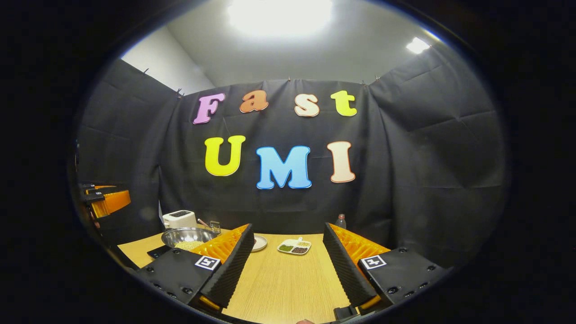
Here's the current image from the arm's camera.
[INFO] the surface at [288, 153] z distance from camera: 96.3 centimetres
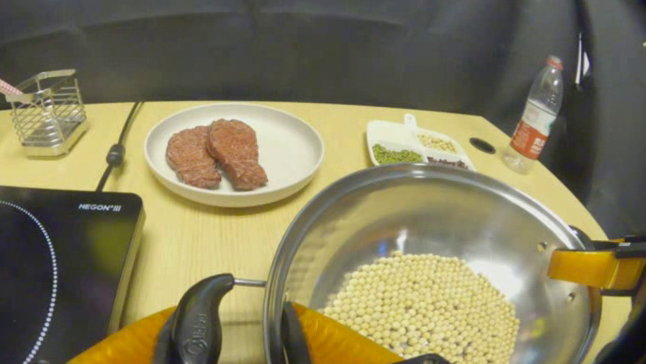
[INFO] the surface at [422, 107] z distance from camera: 66.0 centimetres
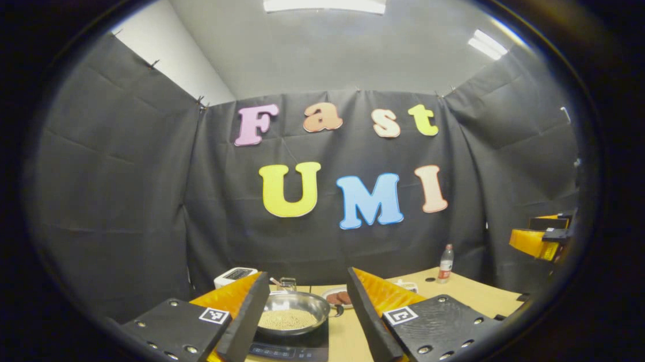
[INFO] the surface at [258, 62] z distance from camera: 182.7 centimetres
